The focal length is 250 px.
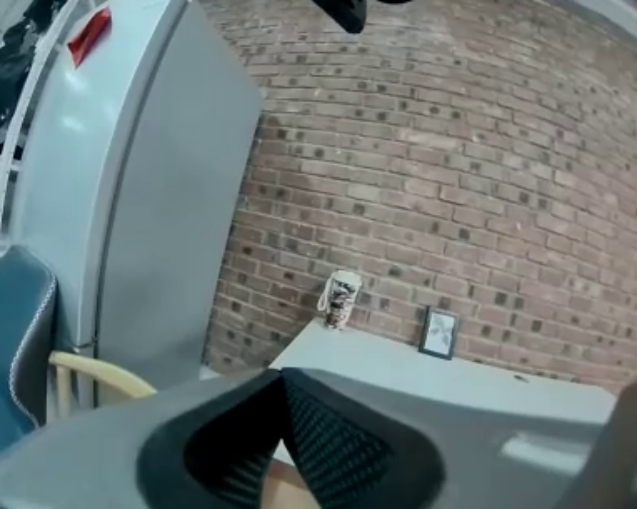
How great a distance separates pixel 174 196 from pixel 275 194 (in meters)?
0.419

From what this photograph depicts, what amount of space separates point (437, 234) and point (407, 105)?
468 millimetres

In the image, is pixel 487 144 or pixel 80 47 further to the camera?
pixel 487 144

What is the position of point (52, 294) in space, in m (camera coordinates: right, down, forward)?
(-0.507, 0.085, 0.323)

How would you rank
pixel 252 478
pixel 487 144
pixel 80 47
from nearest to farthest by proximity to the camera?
pixel 252 478
pixel 80 47
pixel 487 144

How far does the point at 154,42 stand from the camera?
32.8cm

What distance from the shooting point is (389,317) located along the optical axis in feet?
2.762

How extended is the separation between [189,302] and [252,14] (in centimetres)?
136.6

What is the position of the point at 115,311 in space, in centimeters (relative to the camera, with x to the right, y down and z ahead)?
(-44.2, 13.2, 44.1)

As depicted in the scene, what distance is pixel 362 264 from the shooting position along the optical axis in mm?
856

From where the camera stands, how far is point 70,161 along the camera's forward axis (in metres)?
0.343

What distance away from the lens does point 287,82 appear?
88.8 centimetres

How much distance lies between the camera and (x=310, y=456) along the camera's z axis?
0.084 m

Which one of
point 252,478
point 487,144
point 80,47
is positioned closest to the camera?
point 252,478

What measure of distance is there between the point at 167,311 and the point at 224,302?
0.330 meters

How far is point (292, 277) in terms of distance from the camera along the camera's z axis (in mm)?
898

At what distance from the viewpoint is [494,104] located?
2.481 ft

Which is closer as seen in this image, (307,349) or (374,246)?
(307,349)

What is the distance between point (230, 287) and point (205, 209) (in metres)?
0.370

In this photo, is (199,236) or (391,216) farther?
(391,216)

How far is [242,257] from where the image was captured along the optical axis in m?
0.932

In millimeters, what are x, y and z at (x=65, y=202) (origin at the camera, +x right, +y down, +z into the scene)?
(-498, -102, 345)

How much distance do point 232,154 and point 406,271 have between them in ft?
2.259
